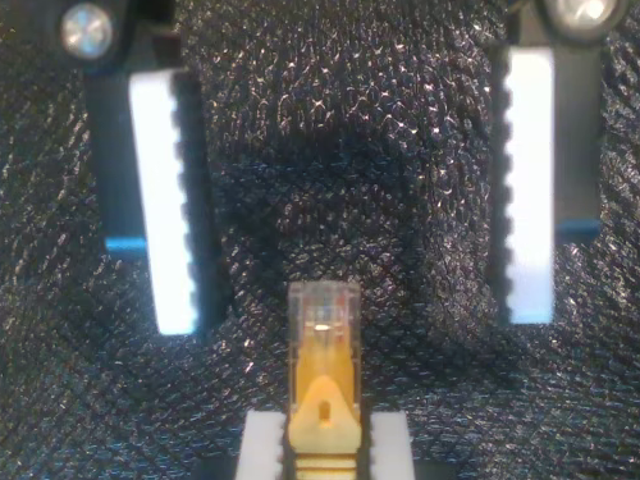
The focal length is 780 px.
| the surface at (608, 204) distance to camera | 0.412 m |
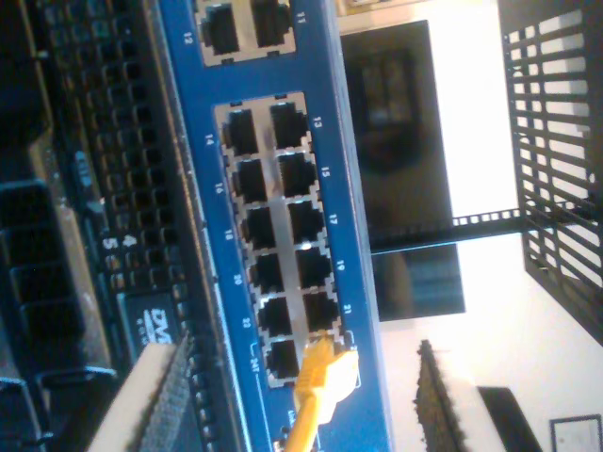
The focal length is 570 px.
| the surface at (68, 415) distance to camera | 0.170 m |
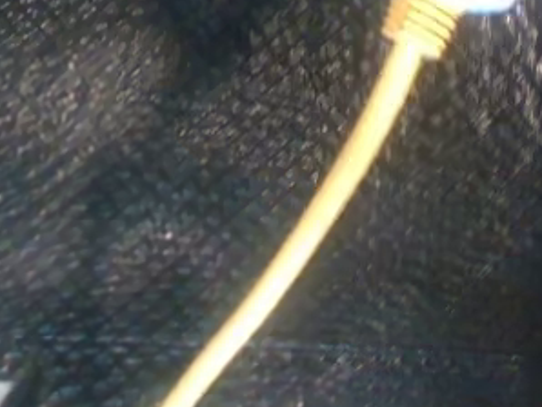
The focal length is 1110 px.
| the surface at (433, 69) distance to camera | 0.566 m |
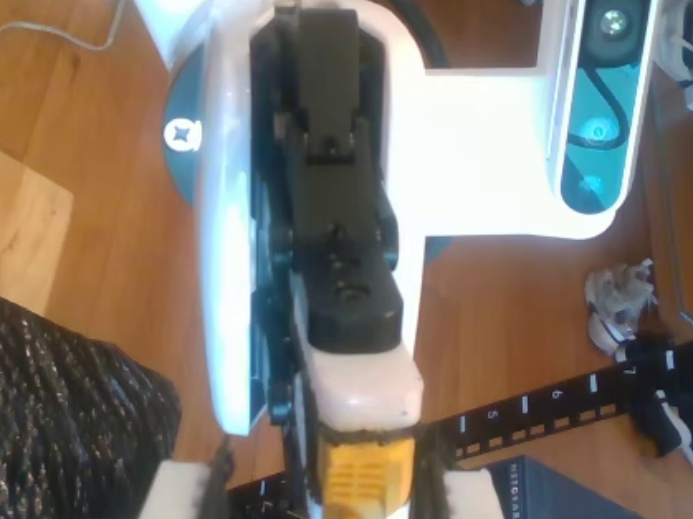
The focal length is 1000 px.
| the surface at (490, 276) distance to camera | 2.565 m |
